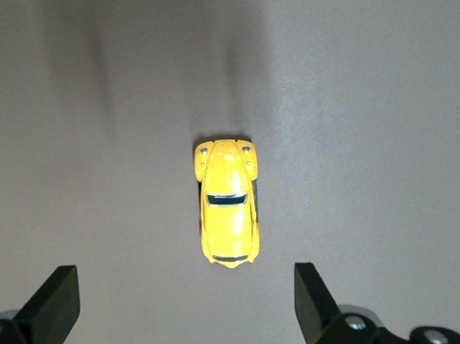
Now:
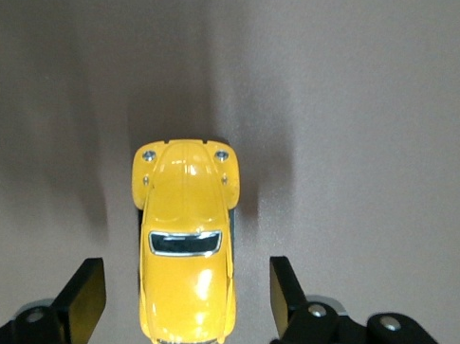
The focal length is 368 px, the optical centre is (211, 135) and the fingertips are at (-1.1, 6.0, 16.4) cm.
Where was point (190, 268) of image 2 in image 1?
[230, 213]
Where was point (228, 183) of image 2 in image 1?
[250, 165]
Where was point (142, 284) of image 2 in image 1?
[203, 224]
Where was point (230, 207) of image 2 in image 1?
[253, 179]
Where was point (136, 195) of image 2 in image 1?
[197, 173]
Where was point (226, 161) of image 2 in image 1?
[249, 152]
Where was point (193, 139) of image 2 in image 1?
[229, 139]
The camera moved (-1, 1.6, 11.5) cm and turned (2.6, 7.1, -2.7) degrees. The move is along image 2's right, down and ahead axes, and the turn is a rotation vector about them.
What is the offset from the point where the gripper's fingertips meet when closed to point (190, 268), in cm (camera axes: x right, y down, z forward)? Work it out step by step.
In image 1: (230, 213)
Lens distortion: small
Corrected for the turn = (230, 213) rotated by (-2.6, -7.1, 2.7) degrees = (180, 231)
Parallax in y = 231 − 268 = -37 px
Pixels from centre = 231 − 135 = 96 px
Depth = (focal length × move down − pixels from centre × move ahead) ÷ parallax = (368 × 1.6 − 96 × 11.5) ÷ (-37) = (588.8 − 1104) ÷ (-37) = -515.2 ÷ (-37) = 13.9 cm
Right of the camera = (x − centre x) × depth ÷ focal length = (190 − 211) × 13.9 ÷ 368 = -0.8 cm
Down from the camera = (y − centre y) × depth ÷ focal length = (268 − 135) × 13.9 ÷ 368 = 5.0 cm
Offset = (right, down, depth) − fingertips = (-0.8, 5.0, 13.9) − (-1.1, 6.0, 16.4) = (0.3, -1.0, -2.5) cm
Between the fingers? maybe
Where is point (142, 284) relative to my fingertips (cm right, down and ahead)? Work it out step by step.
In image 1: (203, 224)
Lens distortion: small
Corrected for the turn = (203, 224) rotated by (-2.6, -7.1, 2.7) degrees = (152, 241)
Parallax in y = 241 − 284 = -43 px
Pixels from centre = 241 − 135 = 106 px
Depth = (focal length × move down − pixels from centre × move ahead) ÷ parallax = (368 × 1.6 − 106 × 11.5) ÷ (-43) = (588.8 − 1219) ÷ (-43) = -630.2 ÷ (-43) = 14.7 cm
Right of the camera = (x − centre x) × depth ÷ focal length = (142 − 211) × 14.7 ÷ 368 = -2.8 cm
Down from the camera = (y − centre y) × depth ÷ focal length = (284 − 135) × 14.7 ÷ 368 = 6.0 cm
Offset = (right, down, depth) − fingertips = (-2.8, 6.0, 14.7) − (-1.1, 6.0, 16.4) = (-1.7, 0.0, -1.7) cm
Between the fingers? yes
